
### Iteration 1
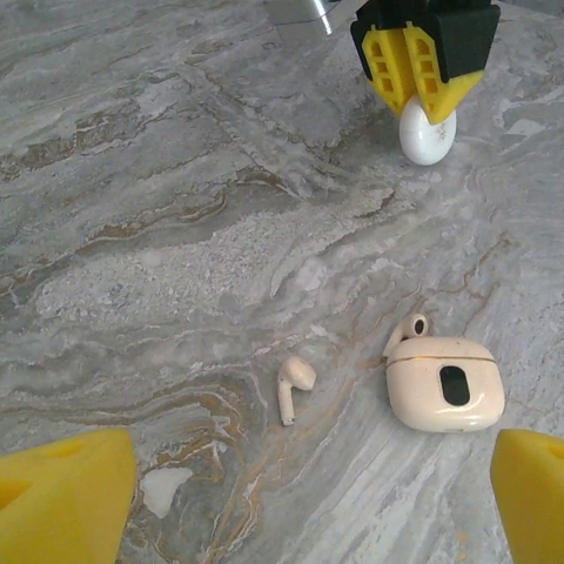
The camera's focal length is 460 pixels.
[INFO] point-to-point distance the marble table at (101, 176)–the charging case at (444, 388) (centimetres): 25

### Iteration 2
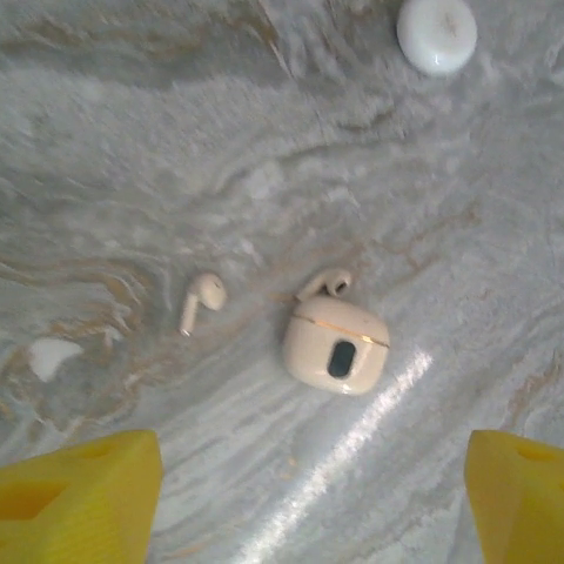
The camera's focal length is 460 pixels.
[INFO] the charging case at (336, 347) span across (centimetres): 5
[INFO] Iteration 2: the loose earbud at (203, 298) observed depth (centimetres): 22
